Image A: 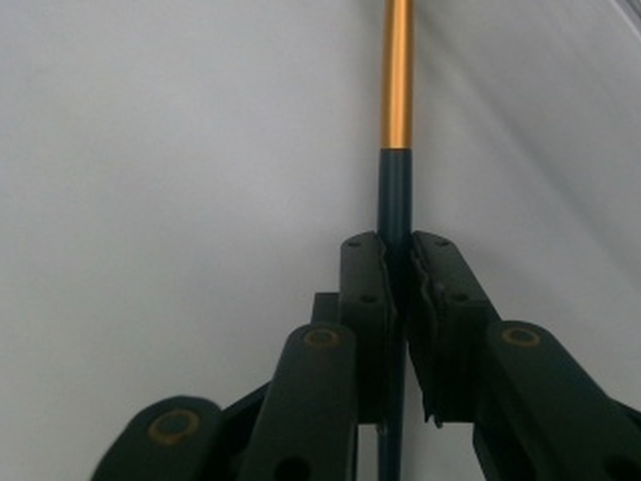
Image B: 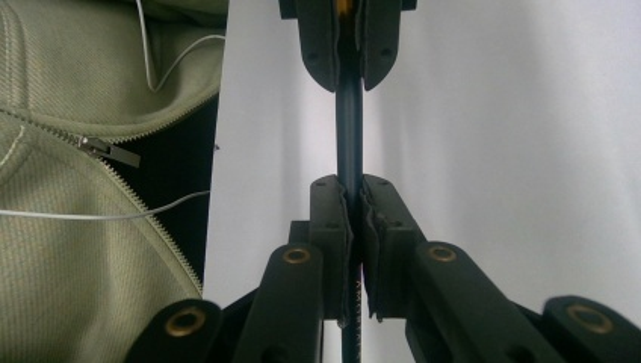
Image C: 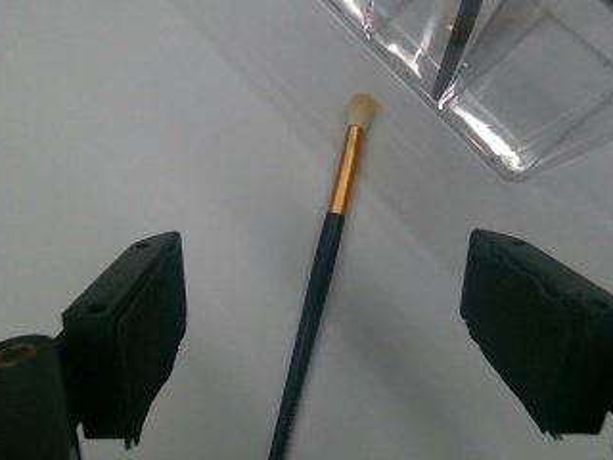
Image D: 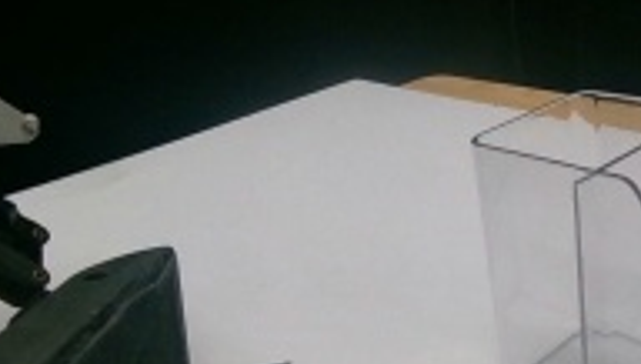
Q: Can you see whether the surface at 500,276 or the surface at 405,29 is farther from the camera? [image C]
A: the surface at 405,29
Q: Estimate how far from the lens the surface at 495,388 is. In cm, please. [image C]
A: 16 centimeters
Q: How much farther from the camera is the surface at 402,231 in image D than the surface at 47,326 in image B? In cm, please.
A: 25 centimeters
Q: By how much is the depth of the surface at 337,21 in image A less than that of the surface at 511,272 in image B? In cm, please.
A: 3 centimeters
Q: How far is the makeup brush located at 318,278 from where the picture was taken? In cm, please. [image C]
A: 16 centimeters
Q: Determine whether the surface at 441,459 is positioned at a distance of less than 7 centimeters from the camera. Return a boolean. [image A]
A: false
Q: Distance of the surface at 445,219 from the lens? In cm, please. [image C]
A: 16 centimeters
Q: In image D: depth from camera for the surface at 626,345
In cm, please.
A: 20 centimeters
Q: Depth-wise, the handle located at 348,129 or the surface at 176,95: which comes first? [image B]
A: the handle located at 348,129
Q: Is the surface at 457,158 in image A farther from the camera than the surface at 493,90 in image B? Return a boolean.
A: false
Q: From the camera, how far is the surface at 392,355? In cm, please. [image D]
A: 30 centimeters
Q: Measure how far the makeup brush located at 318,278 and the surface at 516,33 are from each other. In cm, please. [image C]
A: 12 centimeters
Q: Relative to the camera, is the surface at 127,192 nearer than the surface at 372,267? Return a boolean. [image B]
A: false
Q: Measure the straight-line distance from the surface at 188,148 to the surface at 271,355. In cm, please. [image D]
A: 34 centimeters
